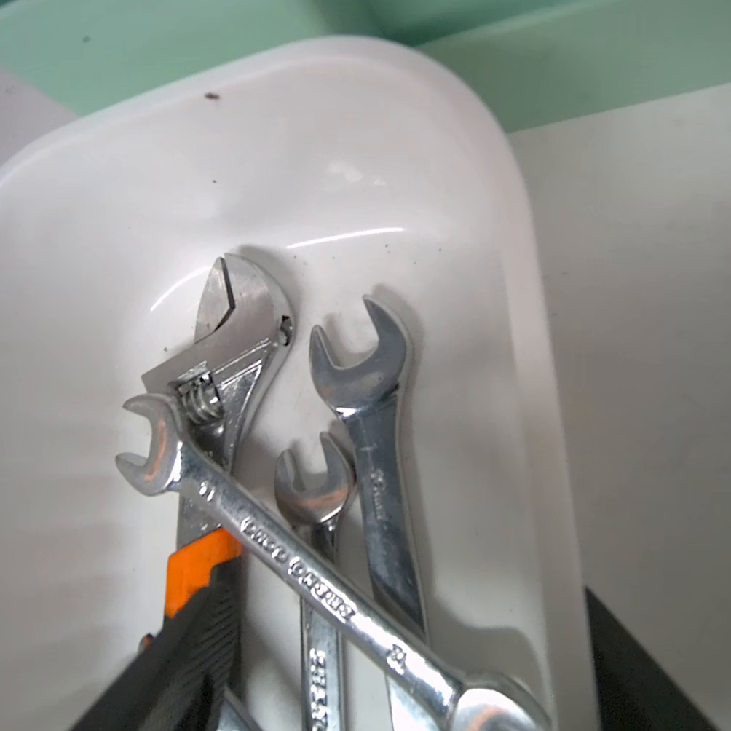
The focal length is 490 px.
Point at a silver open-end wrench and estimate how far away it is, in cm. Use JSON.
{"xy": [469, 703], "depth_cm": 11.1}
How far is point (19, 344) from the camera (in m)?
0.151
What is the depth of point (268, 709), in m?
0.143
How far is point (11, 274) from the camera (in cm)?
14.6
